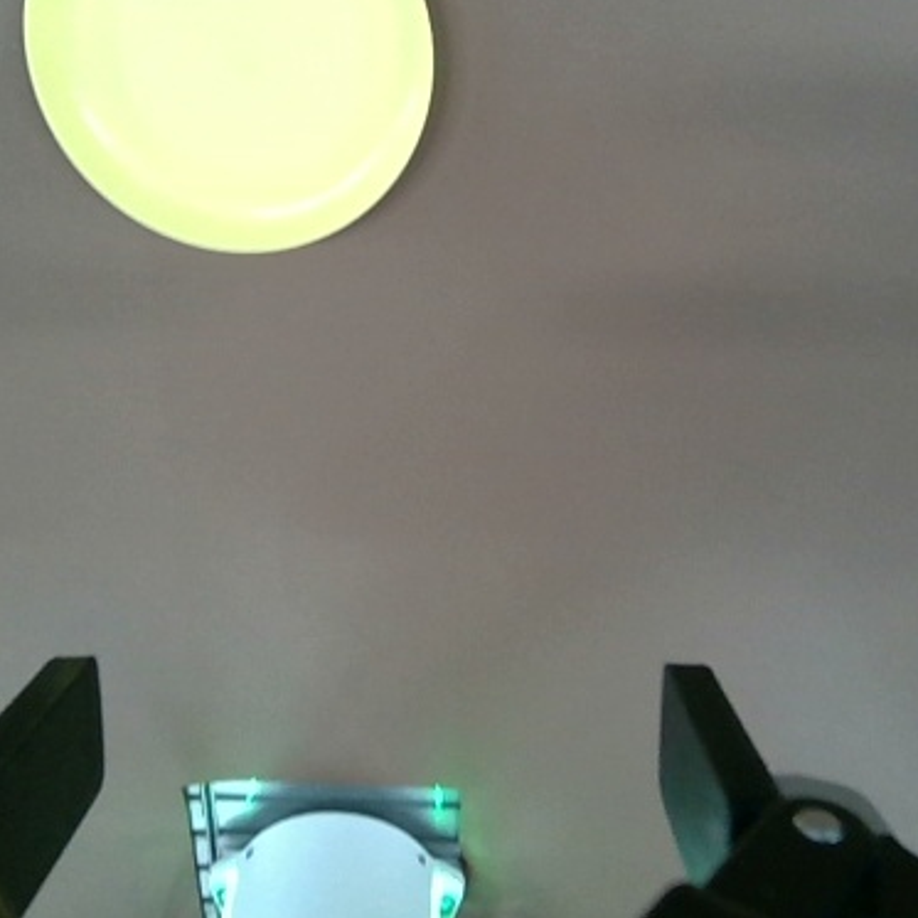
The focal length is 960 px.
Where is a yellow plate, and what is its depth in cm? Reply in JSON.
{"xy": [227, 28], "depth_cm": 43.8}
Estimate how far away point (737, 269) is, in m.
0.493
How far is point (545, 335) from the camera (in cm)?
51.2
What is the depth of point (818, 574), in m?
0.584
